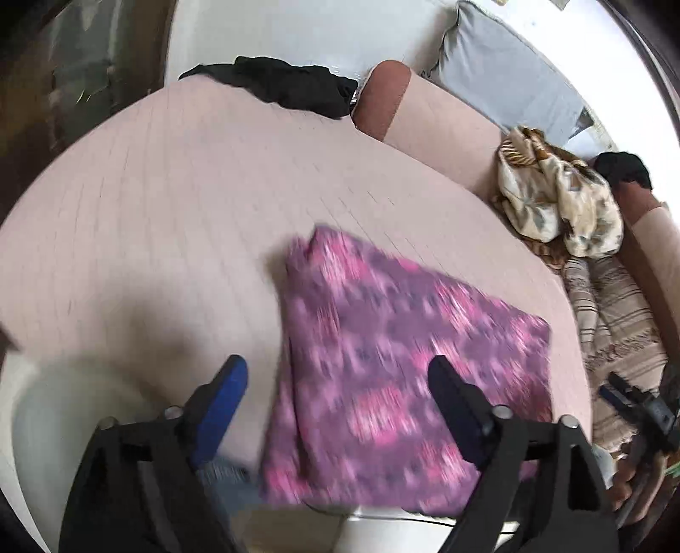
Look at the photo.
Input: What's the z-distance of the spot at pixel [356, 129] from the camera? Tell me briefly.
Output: From the lens, the spot at pixel [356, 129] is about 0.573 metres away.
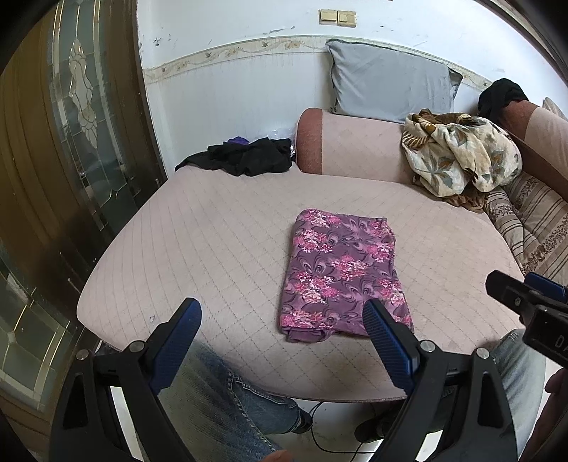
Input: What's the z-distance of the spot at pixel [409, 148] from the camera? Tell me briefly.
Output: From the lens, the spot at pixel [409, 148] is about 0.671 metres away.
